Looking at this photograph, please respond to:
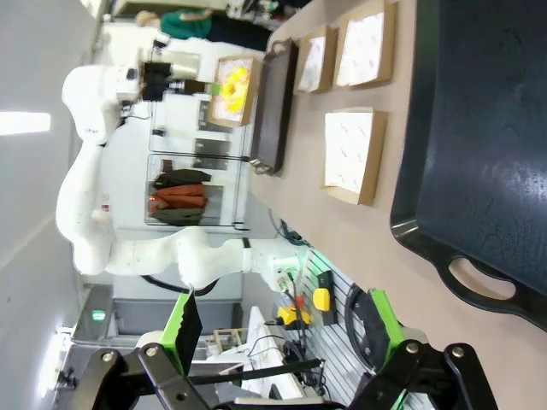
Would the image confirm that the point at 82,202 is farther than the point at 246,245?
No

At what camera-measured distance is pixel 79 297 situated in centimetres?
396.2

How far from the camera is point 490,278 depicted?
9.80 inches

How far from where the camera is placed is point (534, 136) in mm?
202

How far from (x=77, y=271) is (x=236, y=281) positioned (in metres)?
2.512

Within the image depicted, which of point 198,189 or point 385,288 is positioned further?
point 198,189

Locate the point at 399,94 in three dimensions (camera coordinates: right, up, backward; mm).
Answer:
(177, 168, -393)

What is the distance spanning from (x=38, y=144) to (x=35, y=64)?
0.839 m

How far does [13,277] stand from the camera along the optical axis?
199.7 centimetres

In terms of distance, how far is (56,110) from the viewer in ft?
9.075

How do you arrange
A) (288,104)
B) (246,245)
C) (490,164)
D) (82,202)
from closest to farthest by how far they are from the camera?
(490,164) < (82,202) < (288,104) < (246,245)

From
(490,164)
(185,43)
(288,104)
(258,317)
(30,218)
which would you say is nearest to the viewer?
(490,164)

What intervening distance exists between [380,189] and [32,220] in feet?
10.810

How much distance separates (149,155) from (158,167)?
231 millimetres

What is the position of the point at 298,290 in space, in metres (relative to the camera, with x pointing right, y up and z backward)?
(0.078, -0.251, -0.976)

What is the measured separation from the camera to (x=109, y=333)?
4.194m

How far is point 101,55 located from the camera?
3.541 meters

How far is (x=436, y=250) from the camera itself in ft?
1.017

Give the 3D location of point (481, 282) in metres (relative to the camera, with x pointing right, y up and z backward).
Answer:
(0.209, -0.070, -0.258)

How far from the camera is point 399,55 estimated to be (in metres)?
0.386

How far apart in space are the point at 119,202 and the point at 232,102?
162.93 inches

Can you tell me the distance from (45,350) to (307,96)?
3.647 meters

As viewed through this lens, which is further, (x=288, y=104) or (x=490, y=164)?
(x=288, y=104)
